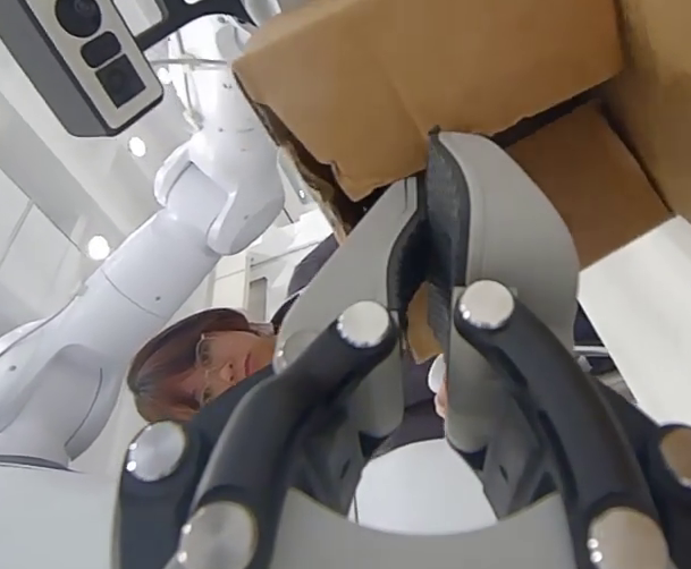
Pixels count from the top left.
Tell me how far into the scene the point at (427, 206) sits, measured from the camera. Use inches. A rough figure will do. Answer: 4 inches
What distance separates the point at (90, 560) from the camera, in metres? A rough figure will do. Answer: 0.44 metres
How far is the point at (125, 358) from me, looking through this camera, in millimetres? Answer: 652 millimetres
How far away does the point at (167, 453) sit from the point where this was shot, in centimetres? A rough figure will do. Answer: 8 centimetres
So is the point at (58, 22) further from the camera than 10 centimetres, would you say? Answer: yes
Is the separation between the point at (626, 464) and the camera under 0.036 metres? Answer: no
